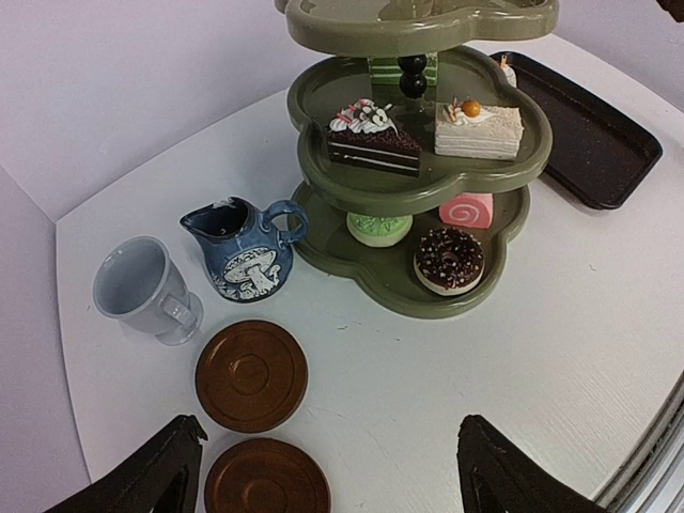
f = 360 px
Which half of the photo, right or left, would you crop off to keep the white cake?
left

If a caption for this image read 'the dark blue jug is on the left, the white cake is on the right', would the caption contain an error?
no

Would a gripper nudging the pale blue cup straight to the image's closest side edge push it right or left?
left

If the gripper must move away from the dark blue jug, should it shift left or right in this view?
right

